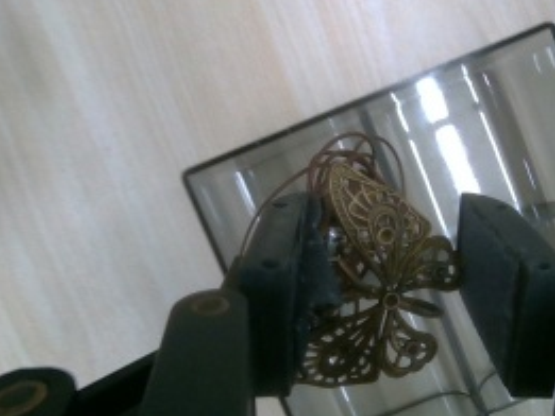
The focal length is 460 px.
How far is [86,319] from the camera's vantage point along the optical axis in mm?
204

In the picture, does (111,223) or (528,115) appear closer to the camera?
(528,115)

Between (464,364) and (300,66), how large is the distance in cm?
14.2

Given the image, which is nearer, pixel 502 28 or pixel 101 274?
pixel 502 28

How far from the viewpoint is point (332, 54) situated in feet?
0.60

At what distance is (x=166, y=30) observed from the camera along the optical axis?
0.615 feet

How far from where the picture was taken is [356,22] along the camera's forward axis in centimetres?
17.9

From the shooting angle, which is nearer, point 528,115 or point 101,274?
point 528,115

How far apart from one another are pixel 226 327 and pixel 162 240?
0.14 metres

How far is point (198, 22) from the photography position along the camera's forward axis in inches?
7.31

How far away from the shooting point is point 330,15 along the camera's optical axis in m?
0.18

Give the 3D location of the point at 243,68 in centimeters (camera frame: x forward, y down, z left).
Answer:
(18.6, -5.5, 1.3)

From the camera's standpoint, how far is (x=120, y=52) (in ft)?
0.62

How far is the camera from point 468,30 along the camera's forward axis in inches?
6.88

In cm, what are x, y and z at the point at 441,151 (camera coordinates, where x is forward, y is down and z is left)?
(18.1, -2.3, -6.7)

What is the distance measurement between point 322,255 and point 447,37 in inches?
4.91

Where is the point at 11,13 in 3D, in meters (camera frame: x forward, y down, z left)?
(0.193, -0.076, 0.102)

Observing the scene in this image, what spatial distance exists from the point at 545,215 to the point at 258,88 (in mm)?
129

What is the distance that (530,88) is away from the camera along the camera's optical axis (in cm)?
17.4

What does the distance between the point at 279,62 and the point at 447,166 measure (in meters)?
0.08

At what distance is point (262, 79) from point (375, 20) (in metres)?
0.05
